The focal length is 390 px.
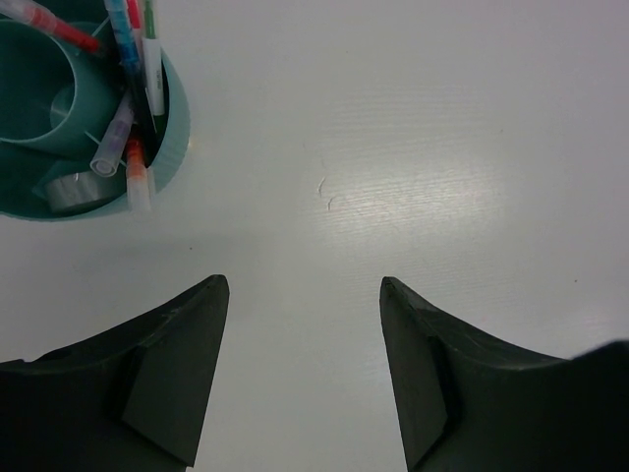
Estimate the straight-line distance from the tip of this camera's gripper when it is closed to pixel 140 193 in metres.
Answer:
0.120

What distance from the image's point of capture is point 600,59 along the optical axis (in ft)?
1.184

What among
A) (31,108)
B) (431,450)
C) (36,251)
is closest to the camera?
(431,450)

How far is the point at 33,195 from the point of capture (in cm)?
25.9

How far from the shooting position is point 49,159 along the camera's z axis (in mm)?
270

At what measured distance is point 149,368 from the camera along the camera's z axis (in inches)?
3.26

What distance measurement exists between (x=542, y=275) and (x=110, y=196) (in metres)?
0.384

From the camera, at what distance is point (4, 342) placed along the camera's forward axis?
1.043 ft

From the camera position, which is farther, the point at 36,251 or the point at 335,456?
the point at 335,456

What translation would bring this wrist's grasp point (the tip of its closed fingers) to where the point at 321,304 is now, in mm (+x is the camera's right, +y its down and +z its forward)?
(10, 41, 200)

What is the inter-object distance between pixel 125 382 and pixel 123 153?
19.9cm

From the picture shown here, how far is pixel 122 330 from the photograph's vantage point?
91 mm

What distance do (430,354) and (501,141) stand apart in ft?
1.088

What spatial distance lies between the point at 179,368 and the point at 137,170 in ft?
0.509

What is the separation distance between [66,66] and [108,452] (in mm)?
261

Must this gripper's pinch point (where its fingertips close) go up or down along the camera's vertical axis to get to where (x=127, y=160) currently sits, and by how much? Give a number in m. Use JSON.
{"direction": "up", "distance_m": 0.064}

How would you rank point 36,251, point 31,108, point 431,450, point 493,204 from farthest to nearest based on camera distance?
point 493,204
point 36,251
point 31,108
point 431,450

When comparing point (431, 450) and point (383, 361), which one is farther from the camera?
point (383, 361)

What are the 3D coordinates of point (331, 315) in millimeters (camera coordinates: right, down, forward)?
(13, 68, 352)

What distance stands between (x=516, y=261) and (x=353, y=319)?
0.169 meters

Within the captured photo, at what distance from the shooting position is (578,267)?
0.380 m

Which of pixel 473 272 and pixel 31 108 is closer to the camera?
pixel 31 108

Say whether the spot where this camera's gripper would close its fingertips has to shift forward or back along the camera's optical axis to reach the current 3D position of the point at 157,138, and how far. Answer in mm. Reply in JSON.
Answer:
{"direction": "forward", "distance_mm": 99}

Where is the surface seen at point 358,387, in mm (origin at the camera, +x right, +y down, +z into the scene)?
(39, 139, 362)

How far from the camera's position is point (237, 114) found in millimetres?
325

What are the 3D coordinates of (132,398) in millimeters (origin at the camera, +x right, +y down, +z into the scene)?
(-36, 31, 75)

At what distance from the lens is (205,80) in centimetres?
31.9
